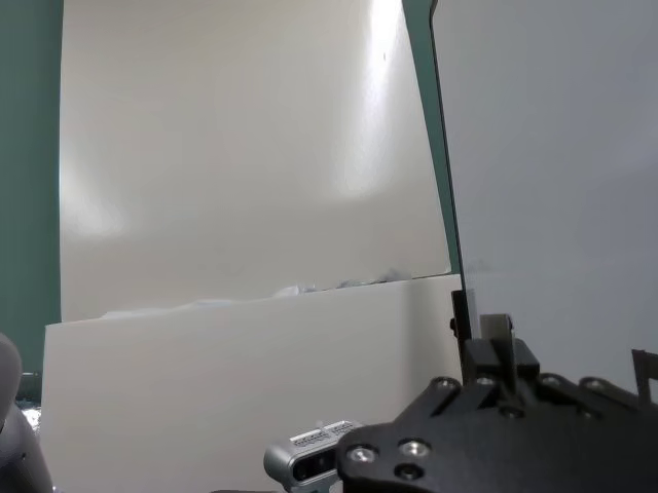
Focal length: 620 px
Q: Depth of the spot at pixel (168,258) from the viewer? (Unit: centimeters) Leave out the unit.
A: 134.3
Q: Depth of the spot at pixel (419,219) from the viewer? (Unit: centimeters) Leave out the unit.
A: 131.6
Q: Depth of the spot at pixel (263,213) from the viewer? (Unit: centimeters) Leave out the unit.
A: 135.2
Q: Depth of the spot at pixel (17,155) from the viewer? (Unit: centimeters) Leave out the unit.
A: 143.7
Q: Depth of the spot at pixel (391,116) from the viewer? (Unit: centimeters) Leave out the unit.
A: 138.7
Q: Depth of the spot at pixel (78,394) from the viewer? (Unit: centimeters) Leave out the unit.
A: 113.9
